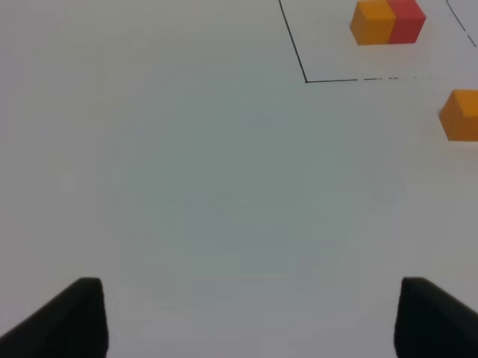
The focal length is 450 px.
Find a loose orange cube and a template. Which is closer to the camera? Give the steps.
Loose orange cube: pixel (461, 115), depth: about 45.6 cm
Template: pixel (328, 56), depth: about 55.5 cm
Compare the depths: 45.6 < 55.5
Answer: loose orange cube
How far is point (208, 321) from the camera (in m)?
0.329
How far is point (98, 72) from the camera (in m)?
0.501
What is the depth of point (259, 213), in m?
0.394
